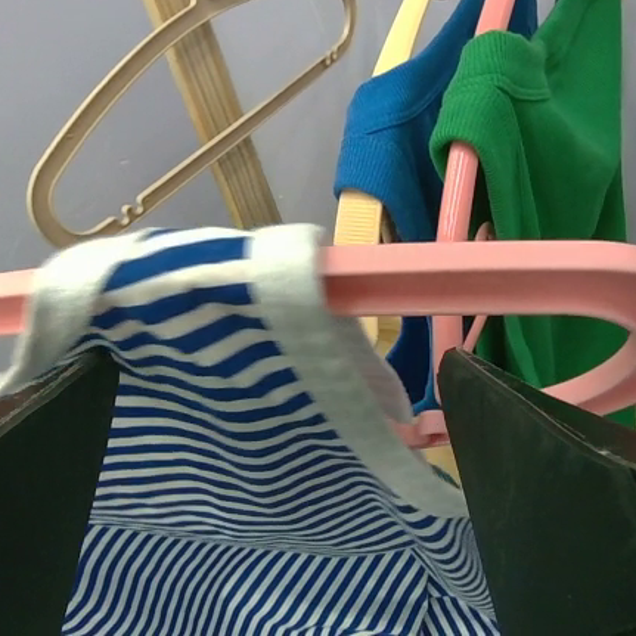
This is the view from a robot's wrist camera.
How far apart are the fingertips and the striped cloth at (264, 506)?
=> The gap is 6.5 cm.
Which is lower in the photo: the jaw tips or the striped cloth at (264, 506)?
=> In the photo, the striped cloth at (264, 506) appears lower than the jaw tips.
